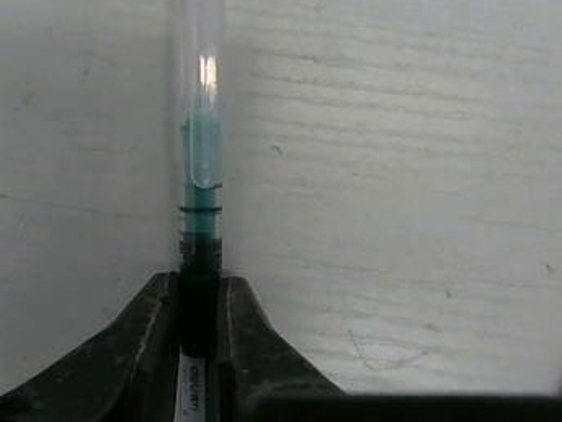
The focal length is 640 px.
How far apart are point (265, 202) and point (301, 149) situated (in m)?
0.014

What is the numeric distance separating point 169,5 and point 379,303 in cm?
8.4

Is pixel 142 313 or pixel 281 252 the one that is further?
pixel 281 252

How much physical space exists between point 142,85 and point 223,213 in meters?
0.034

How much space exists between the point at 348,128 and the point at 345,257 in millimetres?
30

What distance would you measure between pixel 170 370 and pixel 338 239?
51 millimetres

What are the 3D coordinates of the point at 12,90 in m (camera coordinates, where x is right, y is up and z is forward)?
(-0.060, 0.027, 0.138)

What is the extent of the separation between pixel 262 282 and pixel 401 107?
0.051m

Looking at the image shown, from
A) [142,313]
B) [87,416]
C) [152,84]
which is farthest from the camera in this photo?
[152,84]

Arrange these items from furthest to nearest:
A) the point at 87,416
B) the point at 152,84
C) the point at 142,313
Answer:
the point at 152,84 > the point at 142,313 > the point at 87,416

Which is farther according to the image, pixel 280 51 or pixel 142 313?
pixel 280 51

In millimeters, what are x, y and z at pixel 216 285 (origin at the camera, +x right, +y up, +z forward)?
(-15, -17, 145)

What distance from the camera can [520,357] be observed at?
162mm

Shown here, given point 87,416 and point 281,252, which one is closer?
point 87,416

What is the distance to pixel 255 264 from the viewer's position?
15.0 centimetres

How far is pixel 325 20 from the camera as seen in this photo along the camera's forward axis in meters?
0.144

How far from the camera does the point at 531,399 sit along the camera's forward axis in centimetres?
3.6

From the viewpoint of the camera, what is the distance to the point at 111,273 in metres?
0.147

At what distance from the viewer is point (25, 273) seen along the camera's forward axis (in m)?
0.144

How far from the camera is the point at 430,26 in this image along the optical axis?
0.147 metres

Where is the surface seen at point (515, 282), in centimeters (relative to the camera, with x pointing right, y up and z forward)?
(5.6, -1.7, 15.8)

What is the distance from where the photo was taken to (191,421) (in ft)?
0.477

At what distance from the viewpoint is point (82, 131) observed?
0.141m
